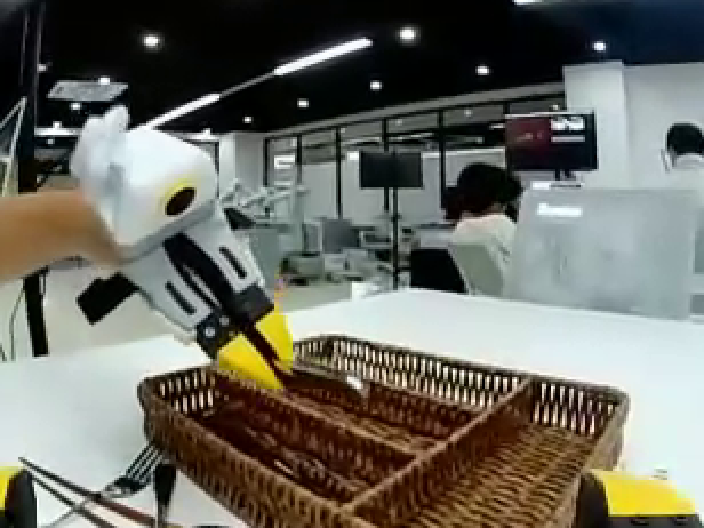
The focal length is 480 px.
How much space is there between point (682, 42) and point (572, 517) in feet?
17.526

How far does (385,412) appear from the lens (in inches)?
16.30

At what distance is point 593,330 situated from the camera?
2.420 feet

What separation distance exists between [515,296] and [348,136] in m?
5.063

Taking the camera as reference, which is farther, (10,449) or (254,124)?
(254,124)

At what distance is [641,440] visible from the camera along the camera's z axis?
364 millimetres

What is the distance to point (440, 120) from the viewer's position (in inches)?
220.07

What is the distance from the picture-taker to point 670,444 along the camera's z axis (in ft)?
1.138

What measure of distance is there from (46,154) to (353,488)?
6.067 metres

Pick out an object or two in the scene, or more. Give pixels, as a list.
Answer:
- knife (321, 378)

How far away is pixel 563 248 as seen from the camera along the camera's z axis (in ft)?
3.431

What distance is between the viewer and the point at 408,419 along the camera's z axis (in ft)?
1.303

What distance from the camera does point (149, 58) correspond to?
14.637 feet

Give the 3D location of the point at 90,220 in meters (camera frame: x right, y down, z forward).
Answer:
(-0.171, -0.029, 0.284)

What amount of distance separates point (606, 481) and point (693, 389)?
50.9cm

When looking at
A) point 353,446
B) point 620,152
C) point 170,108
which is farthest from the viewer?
point 170,108

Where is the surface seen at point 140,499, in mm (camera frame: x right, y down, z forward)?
(-148, 172, 295)

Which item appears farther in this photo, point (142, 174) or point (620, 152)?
point (620, 152)
